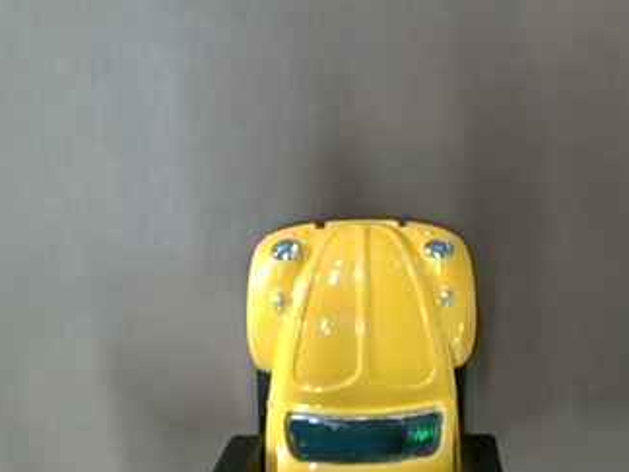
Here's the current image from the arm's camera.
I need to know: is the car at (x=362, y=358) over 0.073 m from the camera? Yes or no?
yes

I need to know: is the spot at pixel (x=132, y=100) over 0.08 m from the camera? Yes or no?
yes

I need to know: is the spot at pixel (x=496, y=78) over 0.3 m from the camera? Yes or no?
no

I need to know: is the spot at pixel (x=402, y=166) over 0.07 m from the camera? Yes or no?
yes

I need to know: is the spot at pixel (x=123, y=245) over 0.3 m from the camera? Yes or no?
no

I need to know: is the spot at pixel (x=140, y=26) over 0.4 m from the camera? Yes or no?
no

